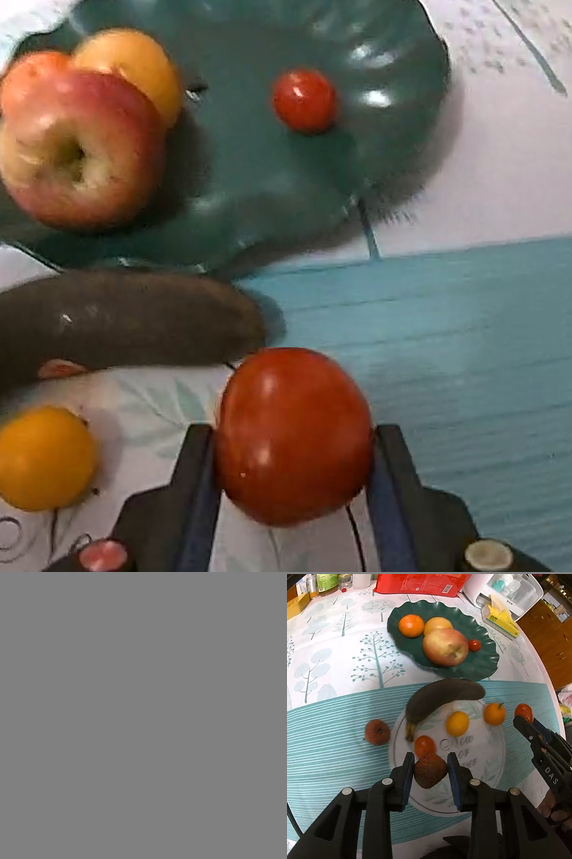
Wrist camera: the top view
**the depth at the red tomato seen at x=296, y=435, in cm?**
The depth is 10.8 centimeters.

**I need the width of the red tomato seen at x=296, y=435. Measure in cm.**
It's about 3.1 centimeters across.

